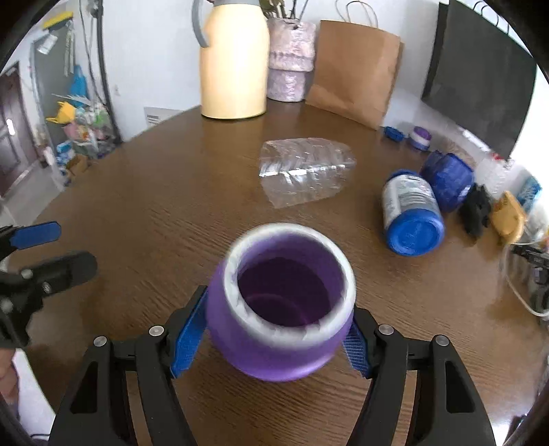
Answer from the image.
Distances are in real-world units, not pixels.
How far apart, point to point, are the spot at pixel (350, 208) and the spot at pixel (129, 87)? 141.7 centimetres.
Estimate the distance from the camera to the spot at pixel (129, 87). 82.7 centimetres.
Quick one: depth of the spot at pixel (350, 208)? 23.6 centimetres.
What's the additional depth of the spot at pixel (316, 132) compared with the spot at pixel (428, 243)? 19.8 centimetres.
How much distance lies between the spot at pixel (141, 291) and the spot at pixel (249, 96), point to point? 37.7 centimetres.
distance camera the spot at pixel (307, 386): 11.9 centimetres.
